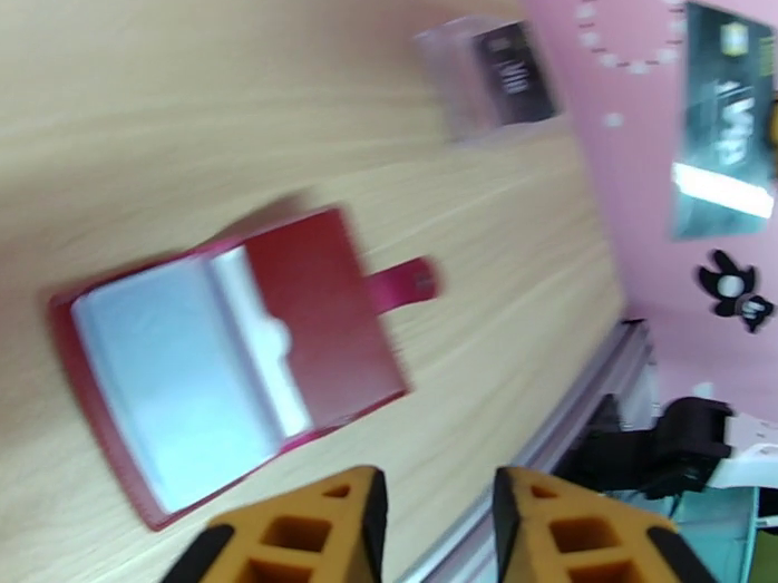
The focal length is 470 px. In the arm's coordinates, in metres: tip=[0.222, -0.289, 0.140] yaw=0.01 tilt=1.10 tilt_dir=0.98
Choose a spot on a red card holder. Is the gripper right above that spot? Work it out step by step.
Red card holder: at (311, 282)
Where the gripper would land: (212, 435)
Error right in the picture ~ 0.041 m
Error up in the picture ~ 0.076 m
Picture right, in the arm's axes = (cos(yaw), sin(yaw)) = (cos(0.01), sin(0.01)) = (1.000, 0.010)
Picture up, in the arm's axes = (-sin(yaw), cos(yaw)) = (-0.010, 1.000)
Move = error right * picture right + error up * picture up = 0.041 * (1.000, 0.010) + 0.076 * (-0.010, 1.000) = (0.040, 0.076) m
Goal = tip + move = (0.222, -0.289) + (0.040, 0.076) = (0.262, -0.213) m
Length of the move = sqrt(0.040**2 + 0.076**2) = 0.086 m
Lined up (within 0.02 m)? 0.086 >= 0.02, so no
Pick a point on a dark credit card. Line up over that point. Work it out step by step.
Dark credit card: at (723, 167)
Where the gripper would land: (212, 435)
Error right in the picture ~ 0.088 m
Error up in the picture ~ 0.094 m
Picture right, in the arm's axes = (cos(yaw), sin(yaw)) = (cos(0.01), sin(0.01)) = (1.000, 0.010)
Picture up, in the arm's axes = (-sin(yaw), cos(yaw)) = (-0.010, 1.000)
Move = error right * picture right + error up * picture up = 0.088 * (1.000, 0.010) + 0.094 * (-0.010, 1.000) = (0.087, 0.095) m
Goal = tip + move = (0.222, -0.289) + (0.087, 0.095) = (0.309, -0.194) m
Length of the move = sqrt(0.087**2 + 0.095**2) = 0.129 m
Lined up before the move (within 0.02 m)? 0.129 >= 0.02, so no
